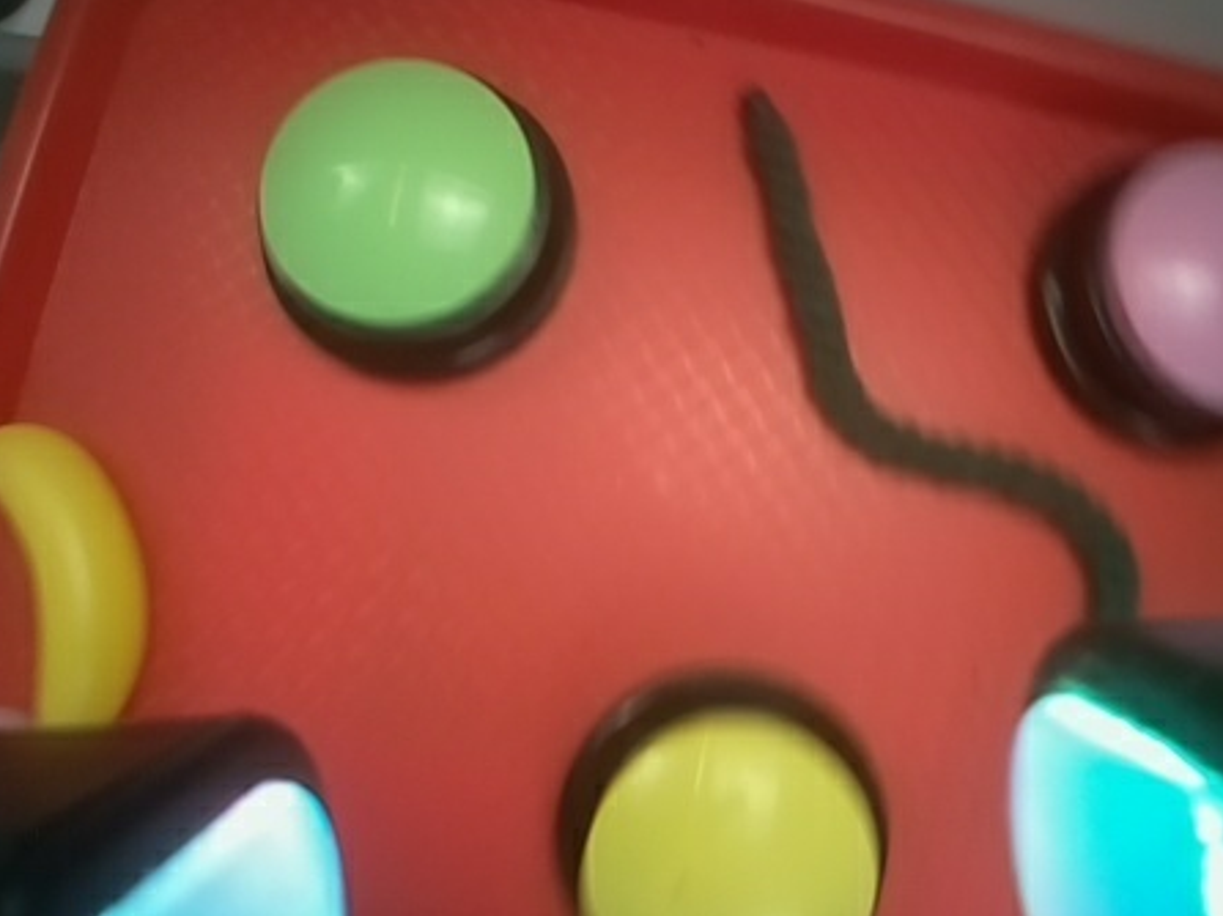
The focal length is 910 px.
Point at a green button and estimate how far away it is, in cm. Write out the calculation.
Position in the image: (396, 201)
Edges: (261, 194), (538, 194)
Apparent span = 538 - 261 = 277 px
True span ≈ 7.1 cm
Depth = focal length × true span / apparent span = 910 × 7.1 / 277 = 23.3 cm
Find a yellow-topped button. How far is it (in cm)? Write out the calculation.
Position in the image: (728, 868)
Edges: (572, 892), (881, 815)
Apparent span = √((881 - 572)² + (892 - 815)²) = 318 px
True span ≈ 7.7 cm
Depth = focal length × true span / apparent span = 910 × 7.7 / 318 = 22.0 cm
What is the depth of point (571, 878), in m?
0.23
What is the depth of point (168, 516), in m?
0.25
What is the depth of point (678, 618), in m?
0.25
